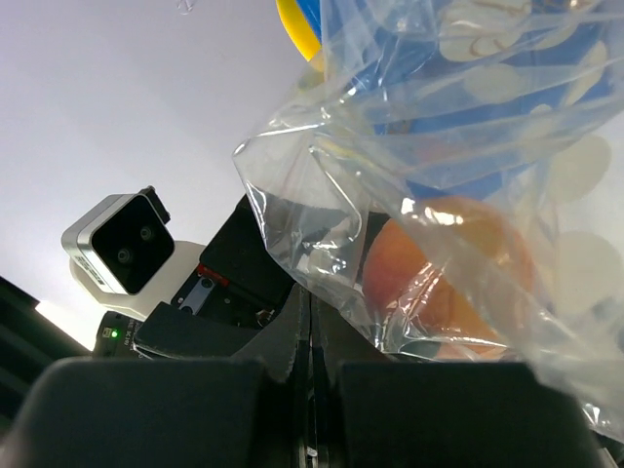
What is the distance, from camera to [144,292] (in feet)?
0.702

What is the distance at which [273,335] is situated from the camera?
0.296ft

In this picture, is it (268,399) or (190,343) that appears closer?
(268,399)

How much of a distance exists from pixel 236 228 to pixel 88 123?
49.5cm

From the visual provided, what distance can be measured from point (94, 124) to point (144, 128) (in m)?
0.078

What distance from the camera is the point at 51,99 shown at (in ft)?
1.838

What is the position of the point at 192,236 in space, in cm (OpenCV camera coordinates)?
(-22.3, -0.3, 69.1)

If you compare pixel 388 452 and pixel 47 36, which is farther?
pixel 47 36

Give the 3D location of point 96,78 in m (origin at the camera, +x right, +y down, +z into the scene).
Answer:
(-0.316, -0.229, 0.542)

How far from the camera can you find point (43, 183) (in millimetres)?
640

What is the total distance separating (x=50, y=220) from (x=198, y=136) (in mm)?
337

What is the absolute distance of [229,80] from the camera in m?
0.541

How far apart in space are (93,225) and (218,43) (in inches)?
16.33

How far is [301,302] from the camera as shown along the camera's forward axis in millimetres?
115

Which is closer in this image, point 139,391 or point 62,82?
point 139,391

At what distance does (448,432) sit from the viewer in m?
0.030

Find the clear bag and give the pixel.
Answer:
(468, 195)

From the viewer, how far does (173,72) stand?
1.760 ft
